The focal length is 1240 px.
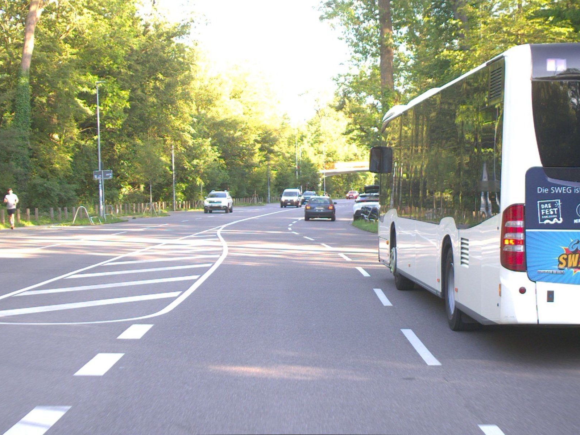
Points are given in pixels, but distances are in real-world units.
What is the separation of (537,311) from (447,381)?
1.22 m

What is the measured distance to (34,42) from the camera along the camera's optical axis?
260 ft

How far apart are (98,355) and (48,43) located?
69.3 m

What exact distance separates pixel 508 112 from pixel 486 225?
1521 mm

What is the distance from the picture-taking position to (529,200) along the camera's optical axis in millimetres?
10191

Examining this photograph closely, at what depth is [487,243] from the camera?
482 inches

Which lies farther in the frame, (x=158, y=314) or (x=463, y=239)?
(x=158, y=314)

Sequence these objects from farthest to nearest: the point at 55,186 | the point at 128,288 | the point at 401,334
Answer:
the point at 55,186 > the point at 128,288 > the point at 401,334

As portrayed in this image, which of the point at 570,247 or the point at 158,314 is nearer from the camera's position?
the point at 570,247

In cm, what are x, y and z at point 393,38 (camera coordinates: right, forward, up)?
(432, 5193, 745)

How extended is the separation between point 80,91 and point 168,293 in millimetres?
60319

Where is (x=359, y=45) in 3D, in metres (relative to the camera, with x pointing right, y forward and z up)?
(2.94, 52.32, 7.18)

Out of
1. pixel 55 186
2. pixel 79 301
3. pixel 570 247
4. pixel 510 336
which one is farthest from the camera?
pixel 55 186

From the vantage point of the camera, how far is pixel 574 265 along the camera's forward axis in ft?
33.1

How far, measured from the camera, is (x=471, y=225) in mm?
13282

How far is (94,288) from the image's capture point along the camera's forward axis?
21.2 meters

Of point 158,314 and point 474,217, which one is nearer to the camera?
point 474,217

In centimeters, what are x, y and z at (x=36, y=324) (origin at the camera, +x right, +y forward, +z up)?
(-310, 1520, -130)

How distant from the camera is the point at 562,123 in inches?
396

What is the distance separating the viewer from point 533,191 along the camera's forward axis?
400 inches

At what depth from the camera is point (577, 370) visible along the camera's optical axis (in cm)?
1141

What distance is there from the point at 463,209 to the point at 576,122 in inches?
155

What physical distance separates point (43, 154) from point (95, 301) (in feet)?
196
